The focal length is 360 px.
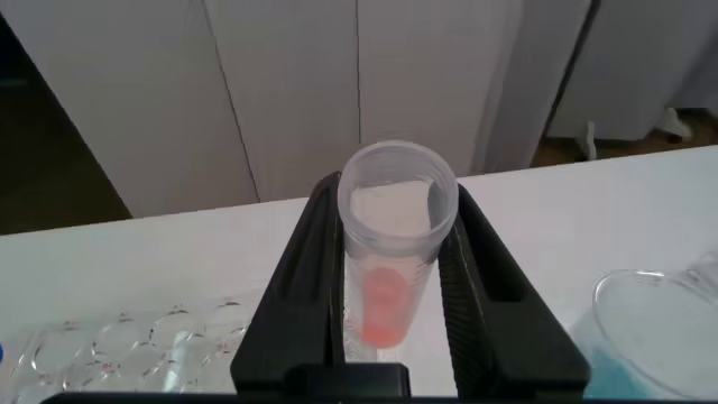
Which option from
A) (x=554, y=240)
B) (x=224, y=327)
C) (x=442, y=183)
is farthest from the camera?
(x=554, y=240)

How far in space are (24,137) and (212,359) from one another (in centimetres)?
253.0

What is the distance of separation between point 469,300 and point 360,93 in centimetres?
111.5

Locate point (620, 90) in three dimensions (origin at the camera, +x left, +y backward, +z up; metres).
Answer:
(-1.062, -1.422, 0.438)

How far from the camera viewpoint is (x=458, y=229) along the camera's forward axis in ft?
0.322

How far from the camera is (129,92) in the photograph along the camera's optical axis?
0.916 m

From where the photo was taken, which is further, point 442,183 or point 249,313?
point 249,313

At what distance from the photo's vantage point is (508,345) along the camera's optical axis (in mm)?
69

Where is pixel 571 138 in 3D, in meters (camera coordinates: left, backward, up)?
(-1.015, -1.669, 0.289)

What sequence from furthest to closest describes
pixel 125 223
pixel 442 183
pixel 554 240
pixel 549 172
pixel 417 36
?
pixel 417 36 → pixel 549 172 → pixel 125 223 → pixel 554 240 → pixel 442 183

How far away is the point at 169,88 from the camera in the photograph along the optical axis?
0.969 meters

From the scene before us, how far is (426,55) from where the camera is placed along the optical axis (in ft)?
3.066

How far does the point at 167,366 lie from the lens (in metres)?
0.231

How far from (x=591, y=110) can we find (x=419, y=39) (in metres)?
1.003

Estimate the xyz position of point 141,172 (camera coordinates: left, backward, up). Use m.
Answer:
(0.611, -1.047, 0.083)

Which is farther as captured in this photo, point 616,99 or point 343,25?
point 616,99

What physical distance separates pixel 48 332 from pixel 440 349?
289mm

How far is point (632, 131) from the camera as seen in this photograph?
1.539 metres

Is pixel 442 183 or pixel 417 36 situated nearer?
pixel 442 183

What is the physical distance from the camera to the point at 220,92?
1066 mm

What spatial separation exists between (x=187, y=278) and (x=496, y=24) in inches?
31.49

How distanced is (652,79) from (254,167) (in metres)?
1.541

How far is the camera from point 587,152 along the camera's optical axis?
1.543 meters
